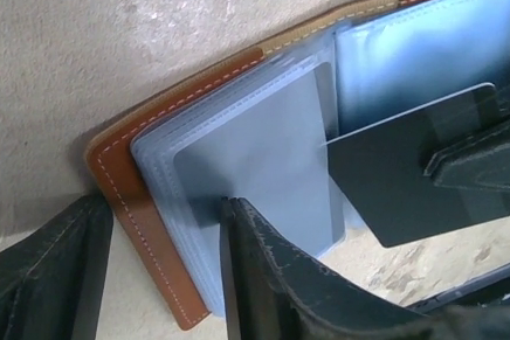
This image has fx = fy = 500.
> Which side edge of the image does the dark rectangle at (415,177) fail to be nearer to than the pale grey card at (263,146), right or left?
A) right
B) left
B
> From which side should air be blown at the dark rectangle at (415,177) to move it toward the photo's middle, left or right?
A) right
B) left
A
